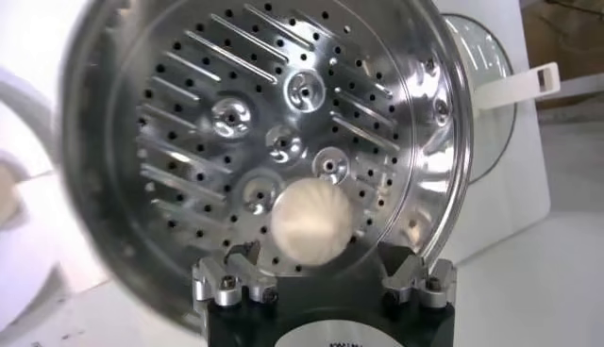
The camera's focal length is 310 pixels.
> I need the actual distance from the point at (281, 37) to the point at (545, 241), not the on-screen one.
53.2 cm
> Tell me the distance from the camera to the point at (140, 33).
23.0 cm
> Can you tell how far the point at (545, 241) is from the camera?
51.3 cm
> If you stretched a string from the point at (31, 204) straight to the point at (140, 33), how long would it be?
13.8 cm
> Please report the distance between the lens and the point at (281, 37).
27.7 cm
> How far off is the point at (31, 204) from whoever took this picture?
19.4 cm
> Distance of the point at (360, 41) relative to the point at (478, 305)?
37.0 cm
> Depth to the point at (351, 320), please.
13.2 cm
